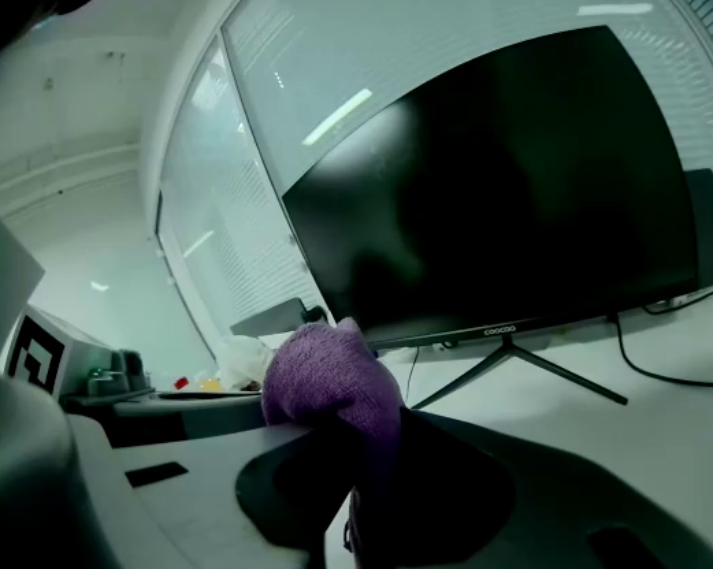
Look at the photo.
the monitor seen at (520,196) vs the cloth seen at (327,374) closest ... The cloth
point (315,173) vs point (225,179) closest ... Point (315,173)
point (223,153) vs point (538,334) closest ... Point (538,334)
point (264,398) vs point (316,297) closest ... Point (264,398)
lens-to-point (282,151) distance ... 58.7 cm
